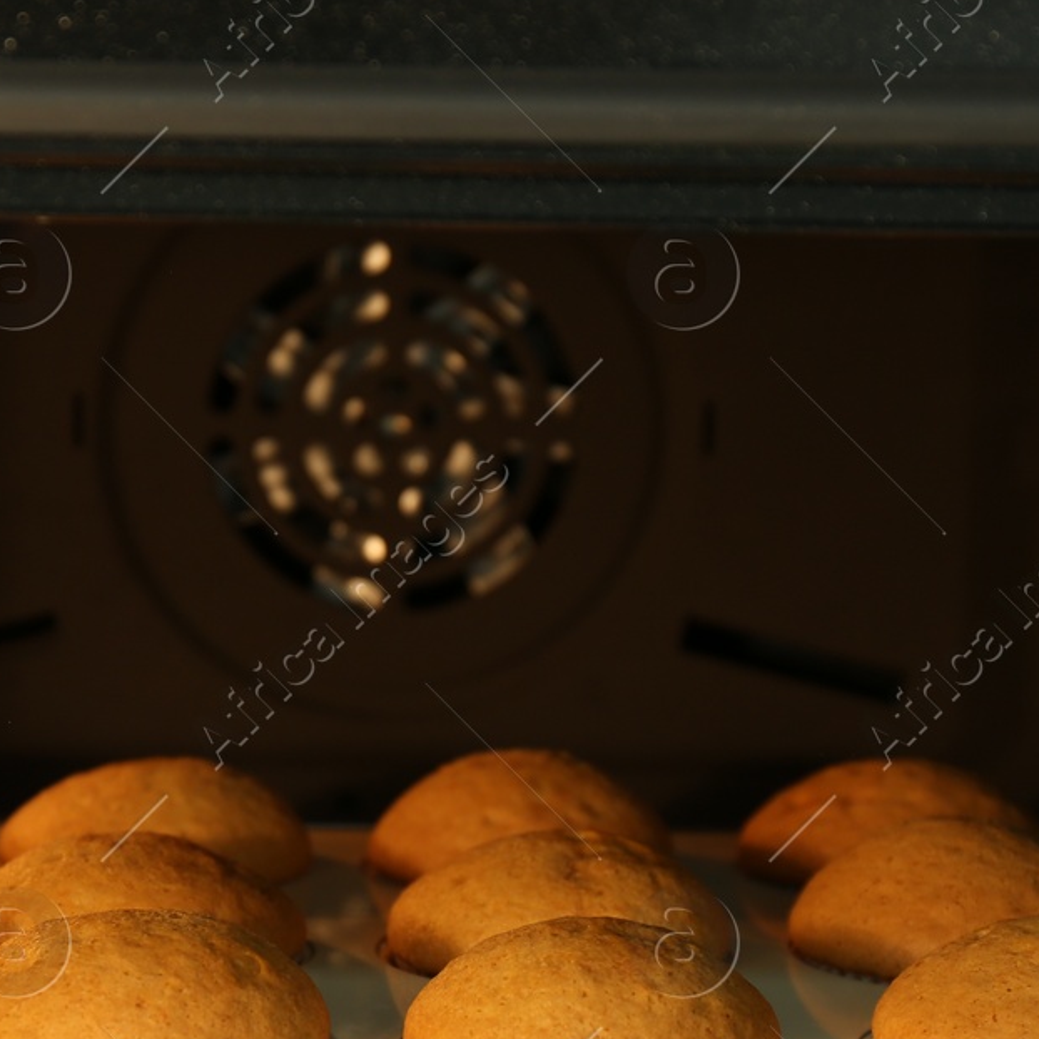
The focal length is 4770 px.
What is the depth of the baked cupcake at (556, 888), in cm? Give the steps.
Opposite edges: (385, 928), (728, 913)
True size ≈ 6.7 cm
Size in the image = sqrt((728 - 385)^2 + (928 - 913)^2) = 343 px
Distance = focal length * true size / size in the image = 4770 * 6.7 / 343 = 93.2 cm
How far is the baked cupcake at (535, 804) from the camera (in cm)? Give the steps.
Opposite edges: (367, 852), (657, 818)
True size ≈ 6.0 cm
Size in the image = sqrt((657 - 367)^2 + (852 - 818)^2) = 292 px
Distance = focal length * true size / size in the image = 4770 * 6.0 / 292 = 98.0 cm
